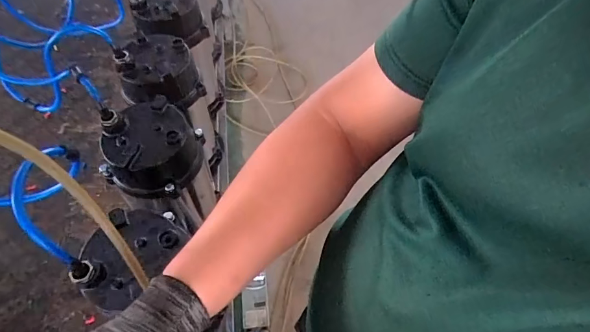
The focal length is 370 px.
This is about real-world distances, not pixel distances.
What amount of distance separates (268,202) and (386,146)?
0.139 metres

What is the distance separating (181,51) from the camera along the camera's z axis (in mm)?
567

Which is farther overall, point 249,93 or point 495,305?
point 249,93

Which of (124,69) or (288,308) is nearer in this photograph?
(124,69)

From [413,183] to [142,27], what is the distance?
1.672 feet

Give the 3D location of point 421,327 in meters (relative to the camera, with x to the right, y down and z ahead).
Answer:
(0.083, 0.106, 0.241)

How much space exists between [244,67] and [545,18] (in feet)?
6.489

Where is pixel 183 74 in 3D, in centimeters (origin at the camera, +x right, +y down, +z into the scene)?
(-16.7, -13.8, 55.3)

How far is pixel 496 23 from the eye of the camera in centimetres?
21.5

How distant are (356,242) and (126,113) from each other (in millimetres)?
339

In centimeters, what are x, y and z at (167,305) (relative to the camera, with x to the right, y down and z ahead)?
(-10.0, 10.9, 28.9)

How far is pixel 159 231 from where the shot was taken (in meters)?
0.407

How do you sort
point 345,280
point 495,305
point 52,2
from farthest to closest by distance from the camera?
point 52,2 → point 345,280 → point 495,305

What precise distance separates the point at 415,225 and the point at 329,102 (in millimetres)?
150

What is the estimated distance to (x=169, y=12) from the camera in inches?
24.13

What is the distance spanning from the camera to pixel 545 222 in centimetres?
18.6

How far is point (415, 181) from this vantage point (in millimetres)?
301

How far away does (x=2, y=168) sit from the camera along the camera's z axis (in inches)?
29.12

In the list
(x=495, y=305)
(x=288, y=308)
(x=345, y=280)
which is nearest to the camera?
(x=495, y=305)

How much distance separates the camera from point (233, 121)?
6.132ft

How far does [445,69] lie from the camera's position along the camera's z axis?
0.256 metres

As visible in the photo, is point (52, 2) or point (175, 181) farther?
point (52, 2)

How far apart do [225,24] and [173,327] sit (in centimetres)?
186.4
